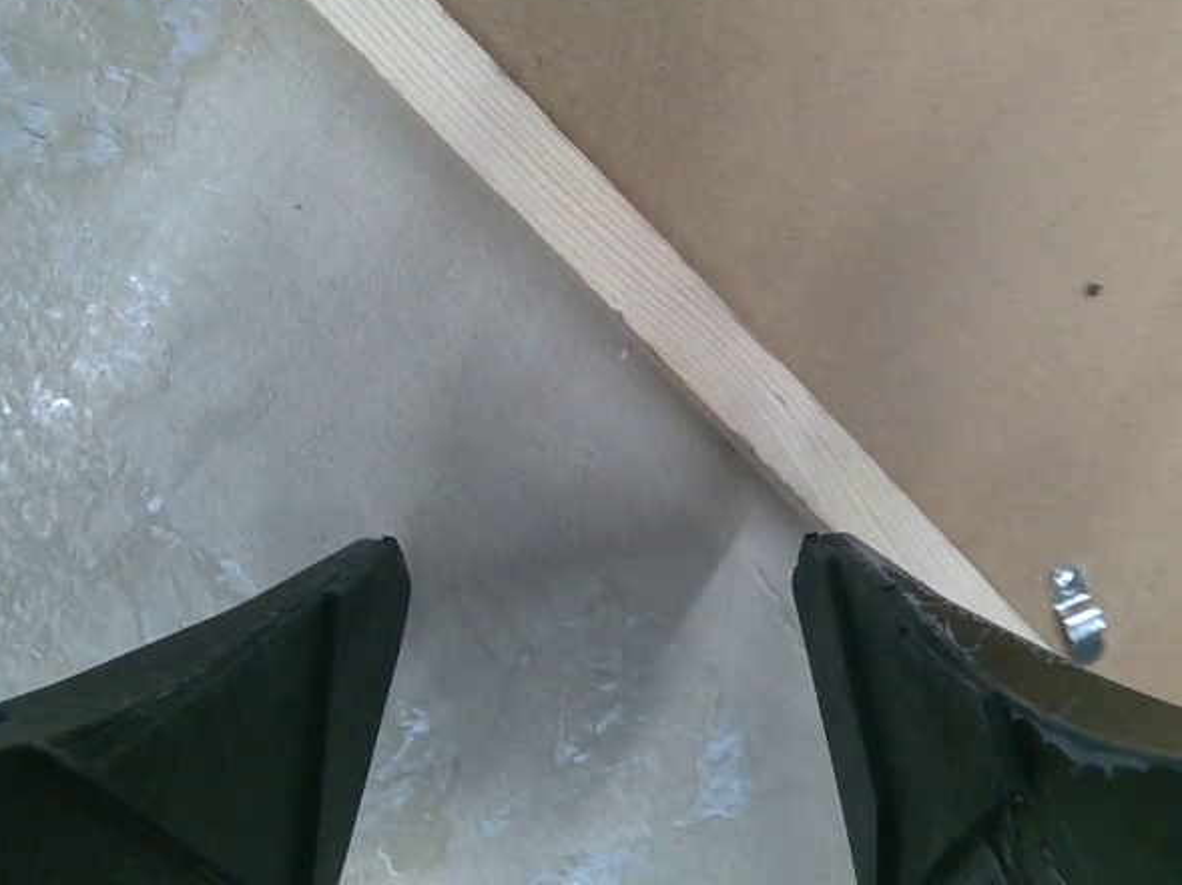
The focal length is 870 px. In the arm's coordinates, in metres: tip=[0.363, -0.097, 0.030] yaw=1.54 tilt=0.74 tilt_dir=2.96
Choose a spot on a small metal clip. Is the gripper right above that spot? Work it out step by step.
Small metal clip: at (1072, 603)
Spot straight below the gripper: (596, 531)
Error right in the image ≈ 0.105 m
Error up in the image ≈ -0.020 m
Image right, in the arm's axes = (cos(yaw), sin(yaw)) = (cos(1.54), sin(1.54)) = (0.031, 1.000)
Image up, in the arm's axes = (-sin(yaw), cos(yaw)) = (-1.000, 0.031)
Move = error right · image right + error up · image up = 0.105 · (0.031, 1.000) + (-0.020) · (-1.000, 0.031) = (0.023, 0.104) m
Target = tip + move = (0.363, -0.097) + (0.023, 0.104) = (0.386, 0.007) m
Length of the move = √(0.023² + 0.104²) = 0.107 m
Lined up (within 0.02 m)? 0.107 ≥ 0.02, so no
